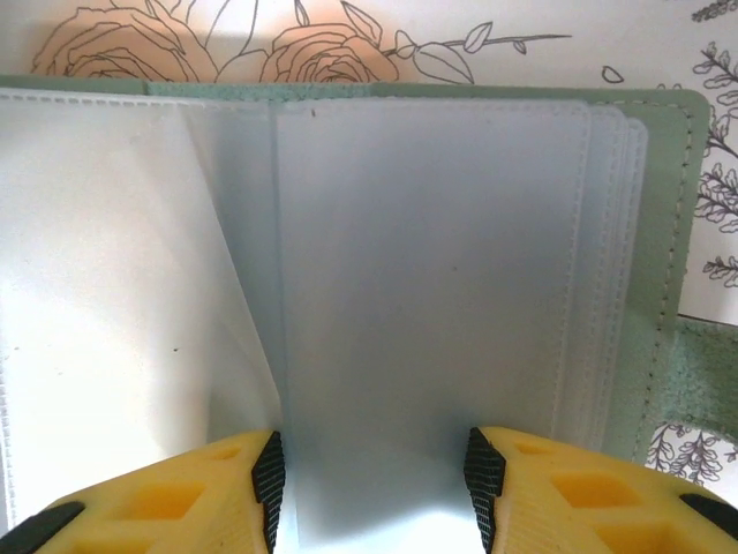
The camera is separated from the spot at pixel (328,122) by 7.3 centimetres.
The estimated depth of the spot at pixel (367,394) from the camera is 8.5 centimetres.
Taking depth into account, the spot at pixel (367,394) and the spot at pixel (706,261) are 7.1 centimetres apart.
distance from the spot at pixel (328,122) to the spot at pixel (527,301) is roughly 4.6 centimetres
In camera coordinates, the spot at pixel (706,261) has a depth of 8.7 centimetres.
The distance between the camera and the spot at pixel (215,73) comes out to 8.6 centimetres.
Seen from the camera, the spot at pixel (77,392) lies at a depth of 8.7 centimetres.
The estimated depth of the spot at pixel (721,375) from the camera is 8.9 centimetres.
